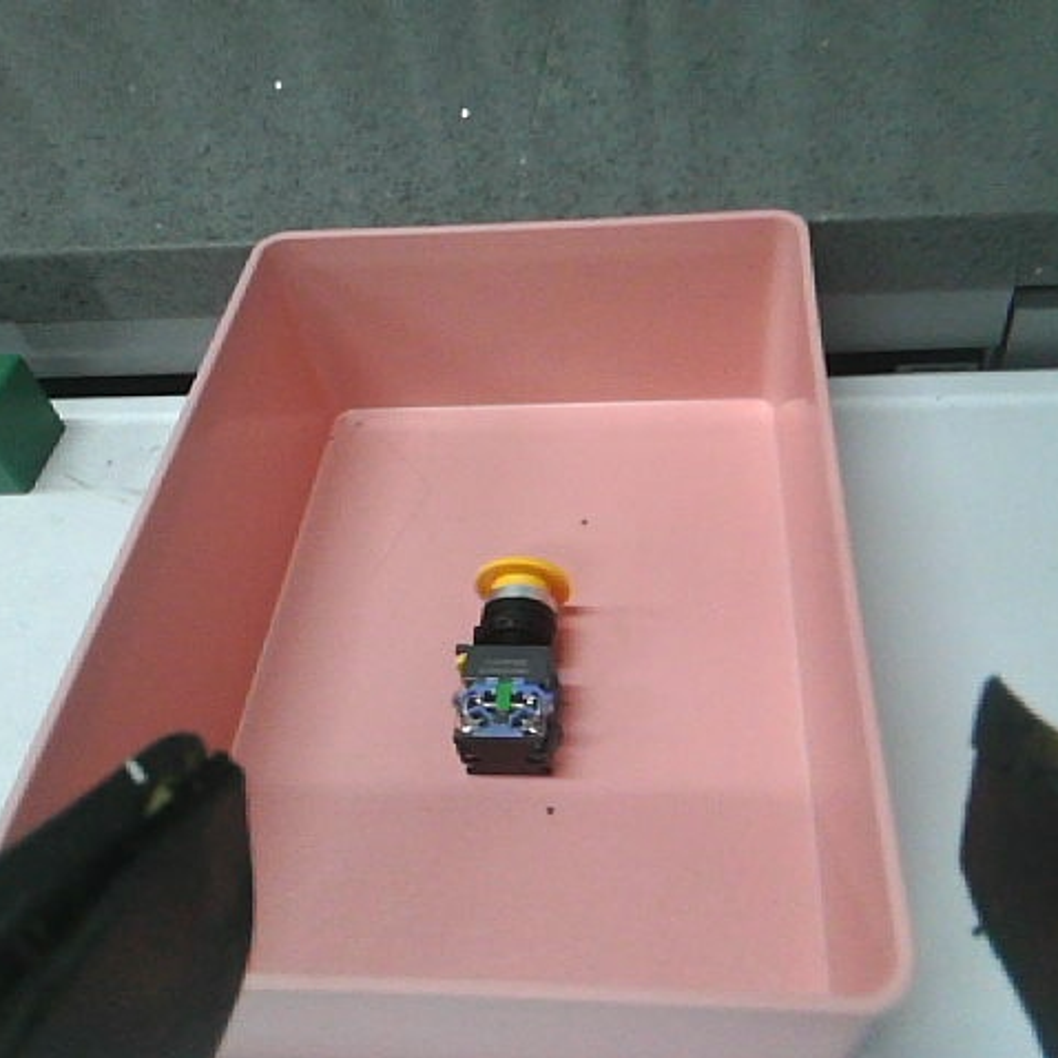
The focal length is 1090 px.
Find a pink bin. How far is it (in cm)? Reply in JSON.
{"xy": [421, 403], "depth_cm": 53.7}
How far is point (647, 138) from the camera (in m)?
0.524
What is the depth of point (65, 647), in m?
0.466
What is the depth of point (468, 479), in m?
0.503
